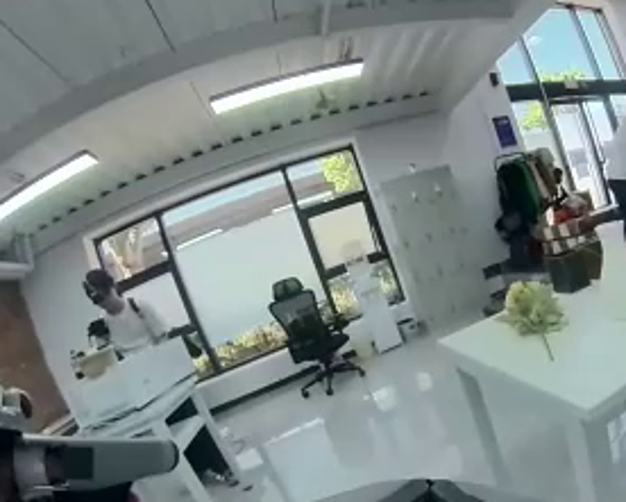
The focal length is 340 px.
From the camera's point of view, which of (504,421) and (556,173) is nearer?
(504,421)

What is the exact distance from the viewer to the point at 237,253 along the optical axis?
14.739 feet

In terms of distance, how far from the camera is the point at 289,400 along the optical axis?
3399mm

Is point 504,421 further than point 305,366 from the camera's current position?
No

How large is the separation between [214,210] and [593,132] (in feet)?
19.778

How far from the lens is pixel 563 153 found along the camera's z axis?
447.4 centimetres

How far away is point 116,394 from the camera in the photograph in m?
1.642

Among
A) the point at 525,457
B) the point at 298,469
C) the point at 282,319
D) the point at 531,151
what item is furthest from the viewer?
the point at 531,151

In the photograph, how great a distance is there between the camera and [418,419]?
6.311 feet

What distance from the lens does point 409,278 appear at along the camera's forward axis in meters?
3.822

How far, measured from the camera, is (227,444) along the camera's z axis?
9.044 feet

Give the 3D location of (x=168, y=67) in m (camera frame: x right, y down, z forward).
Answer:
(-1.024, -1.239, 2.338)

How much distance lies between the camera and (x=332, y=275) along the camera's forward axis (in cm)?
447.7

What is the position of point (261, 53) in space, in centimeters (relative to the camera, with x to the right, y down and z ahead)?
(-41.9, -139.2, 243.7)

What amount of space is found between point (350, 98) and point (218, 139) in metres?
1.542

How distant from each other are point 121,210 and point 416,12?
12.346 feet

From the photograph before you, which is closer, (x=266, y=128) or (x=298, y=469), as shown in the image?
(x=298, y=469)

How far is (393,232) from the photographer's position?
13.597ft

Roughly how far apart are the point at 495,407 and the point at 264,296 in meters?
3.266

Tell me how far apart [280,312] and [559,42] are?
6.394 meters

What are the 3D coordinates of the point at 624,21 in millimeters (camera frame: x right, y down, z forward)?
(5577, -5011, 4468)

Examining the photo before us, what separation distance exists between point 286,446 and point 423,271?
7.814 ft

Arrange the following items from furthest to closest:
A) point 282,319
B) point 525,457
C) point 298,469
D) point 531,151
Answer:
point 531,151 → point 282,319 → point 298,469 → point 525,457
